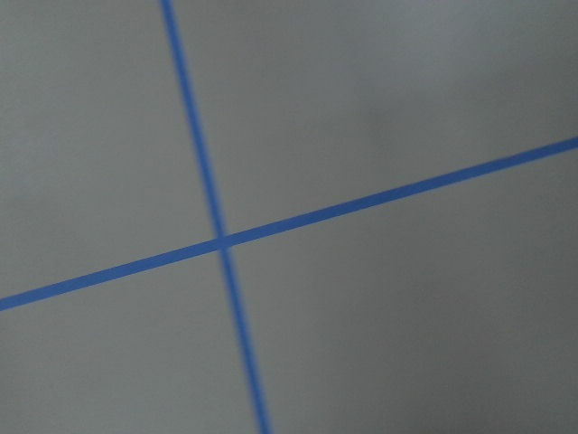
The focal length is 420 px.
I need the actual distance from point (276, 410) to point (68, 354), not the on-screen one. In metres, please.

0.193

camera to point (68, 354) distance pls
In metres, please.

0.374

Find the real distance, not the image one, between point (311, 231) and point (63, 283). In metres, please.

0.233

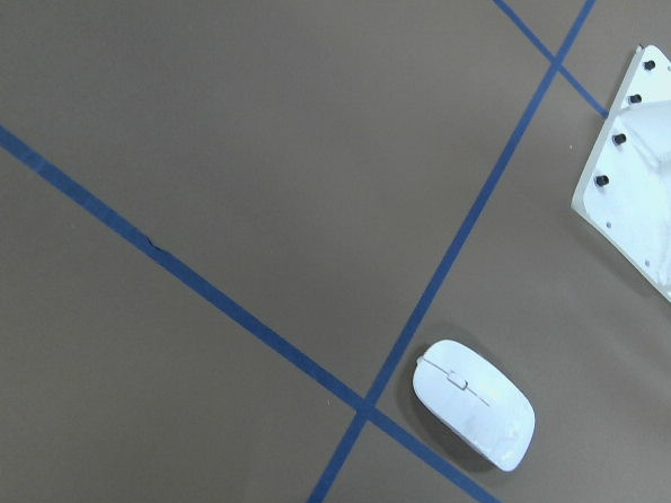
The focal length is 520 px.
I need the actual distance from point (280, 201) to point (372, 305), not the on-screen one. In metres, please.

0.100

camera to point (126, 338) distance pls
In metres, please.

0.307

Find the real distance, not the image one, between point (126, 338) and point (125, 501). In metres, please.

0.090

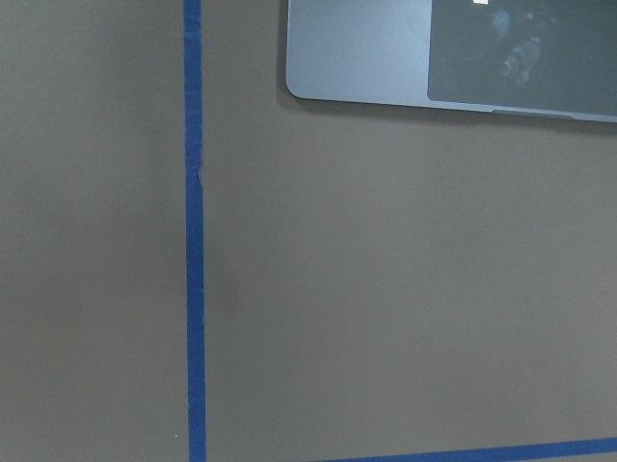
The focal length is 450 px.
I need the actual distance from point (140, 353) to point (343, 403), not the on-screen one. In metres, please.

0.124

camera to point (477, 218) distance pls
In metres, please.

0.276

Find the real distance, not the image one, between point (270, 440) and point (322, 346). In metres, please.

0.064

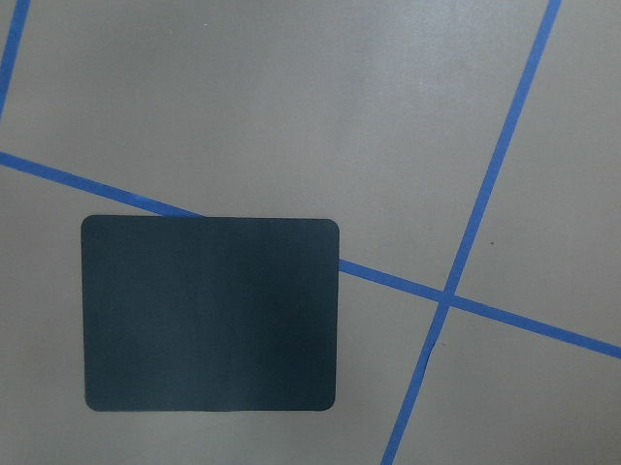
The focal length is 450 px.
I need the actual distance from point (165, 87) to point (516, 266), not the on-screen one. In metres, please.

0.327

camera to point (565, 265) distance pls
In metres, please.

0.384

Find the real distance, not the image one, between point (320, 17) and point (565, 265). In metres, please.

0.292

